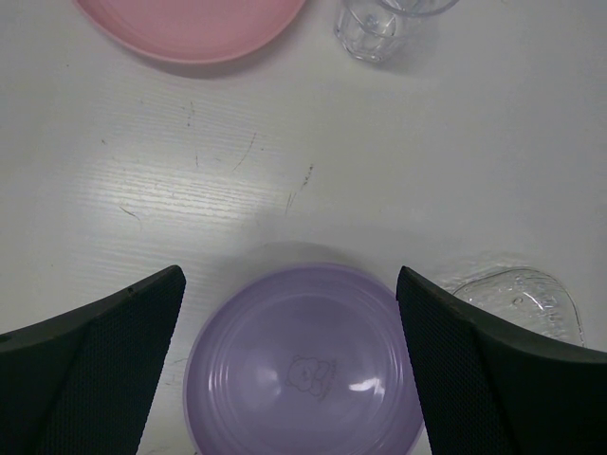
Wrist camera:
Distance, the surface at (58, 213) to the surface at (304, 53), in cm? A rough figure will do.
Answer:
23 cm
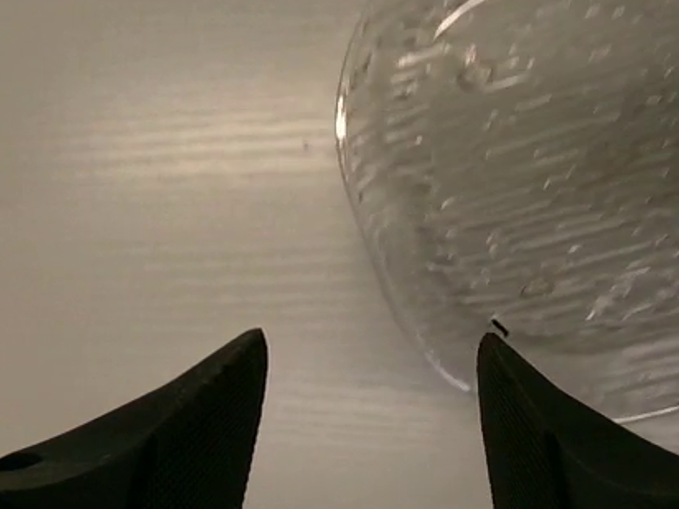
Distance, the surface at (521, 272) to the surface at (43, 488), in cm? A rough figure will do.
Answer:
15 cm
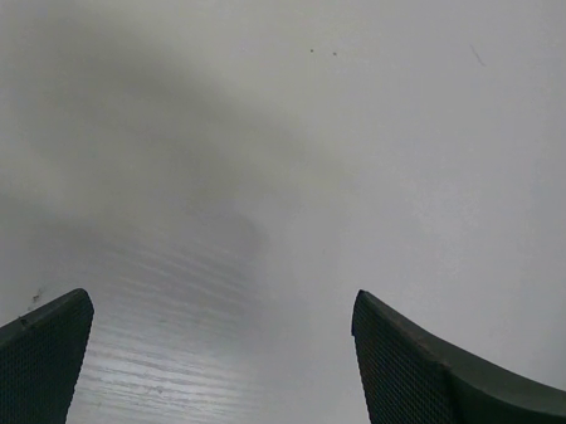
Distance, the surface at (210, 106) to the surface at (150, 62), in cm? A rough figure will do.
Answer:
3 cm
